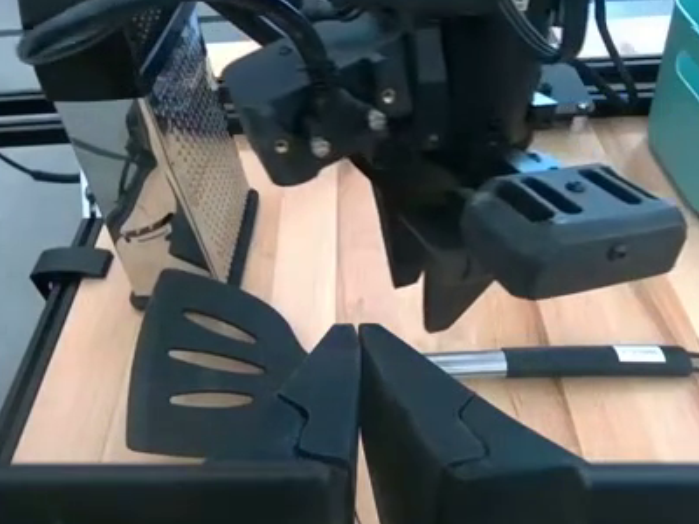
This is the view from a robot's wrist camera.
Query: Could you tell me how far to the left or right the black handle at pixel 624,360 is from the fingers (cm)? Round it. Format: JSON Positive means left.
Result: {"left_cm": -18}
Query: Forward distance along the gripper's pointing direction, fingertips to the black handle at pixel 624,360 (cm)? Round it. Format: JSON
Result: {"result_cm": 19}
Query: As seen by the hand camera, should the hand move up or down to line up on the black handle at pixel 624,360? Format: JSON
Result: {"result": "down"}
